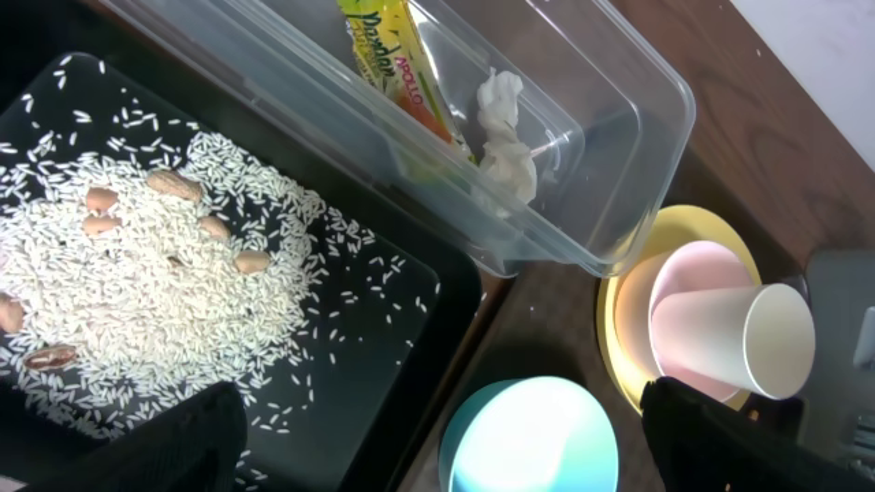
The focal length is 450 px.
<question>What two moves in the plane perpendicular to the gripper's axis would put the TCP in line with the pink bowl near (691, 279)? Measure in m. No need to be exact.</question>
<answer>right 0.20 m; down 0.11 m</answer>
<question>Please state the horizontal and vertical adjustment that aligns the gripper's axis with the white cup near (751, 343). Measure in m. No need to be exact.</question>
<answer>right 0.20 m; down 0.11 m</answer>
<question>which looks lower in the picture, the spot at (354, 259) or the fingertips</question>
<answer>the fingertips</answer>
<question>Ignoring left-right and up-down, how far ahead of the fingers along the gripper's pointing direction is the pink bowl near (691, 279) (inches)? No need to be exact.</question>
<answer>approximately 9 in</answer>
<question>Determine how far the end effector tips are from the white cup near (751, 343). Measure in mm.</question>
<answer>approximately 273 mm</answer>
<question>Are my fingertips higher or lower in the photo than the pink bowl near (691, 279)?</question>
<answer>lower</answer>
